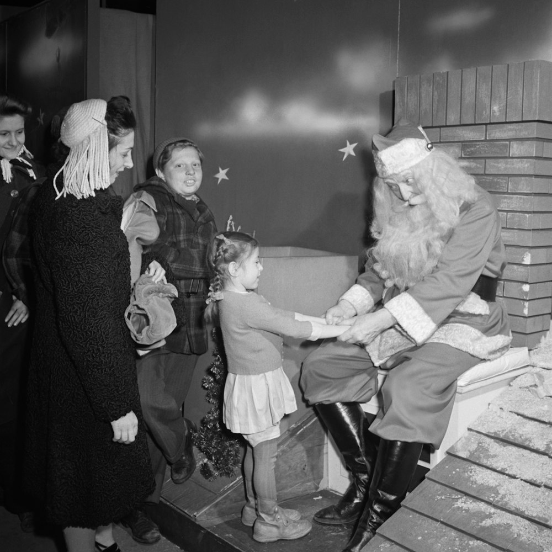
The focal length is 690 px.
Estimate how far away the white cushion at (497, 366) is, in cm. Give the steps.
Edges: (457, 379), (529, 355)
True size ≈ 34.3 cm
Size in pixels = sqrt((529 - 457)^2 + (379 - 355)^2) = 76 px
Distance from the camera = focal length * true size / size in pixels = 690 * 34.3 / 76 = 311.4 cm
